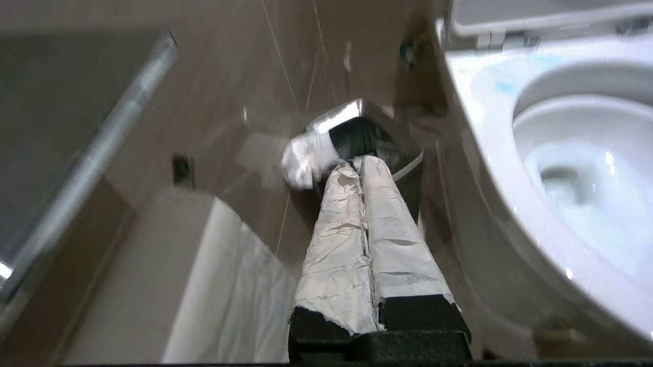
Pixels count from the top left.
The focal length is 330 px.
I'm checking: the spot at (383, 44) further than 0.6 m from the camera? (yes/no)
Yes.
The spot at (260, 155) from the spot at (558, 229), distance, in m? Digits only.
0.378
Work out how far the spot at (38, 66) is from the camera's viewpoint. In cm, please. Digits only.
14.6
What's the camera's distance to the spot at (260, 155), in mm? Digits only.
489
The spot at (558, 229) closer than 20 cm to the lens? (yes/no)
No.
